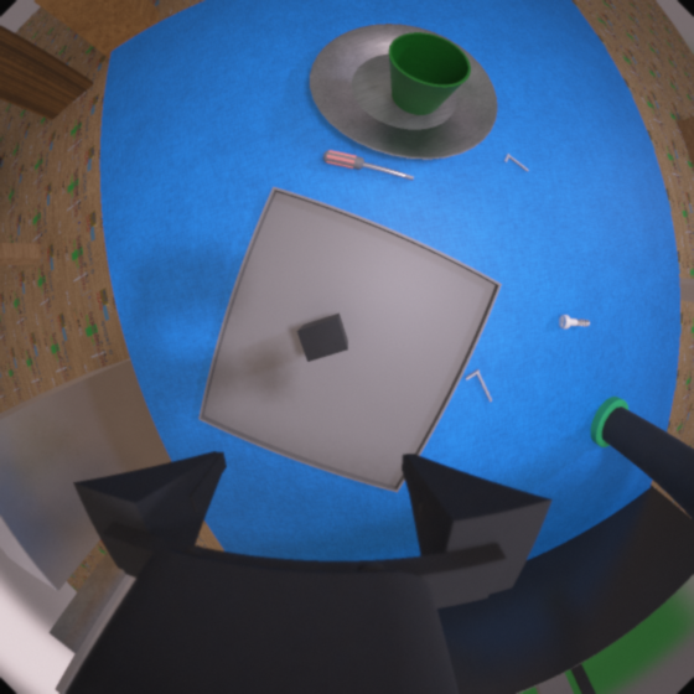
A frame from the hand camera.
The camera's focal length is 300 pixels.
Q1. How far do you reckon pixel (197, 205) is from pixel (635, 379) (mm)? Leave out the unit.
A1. 740

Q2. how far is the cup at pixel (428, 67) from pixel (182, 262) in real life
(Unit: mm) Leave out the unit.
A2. 388

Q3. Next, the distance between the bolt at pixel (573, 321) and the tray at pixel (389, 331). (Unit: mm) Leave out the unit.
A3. 257

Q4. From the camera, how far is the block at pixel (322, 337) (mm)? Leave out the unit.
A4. 287

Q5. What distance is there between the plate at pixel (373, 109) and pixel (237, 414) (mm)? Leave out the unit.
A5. 418

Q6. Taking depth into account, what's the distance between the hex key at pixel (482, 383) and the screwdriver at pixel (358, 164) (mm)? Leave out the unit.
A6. 300

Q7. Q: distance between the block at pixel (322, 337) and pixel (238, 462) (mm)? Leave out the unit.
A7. 234

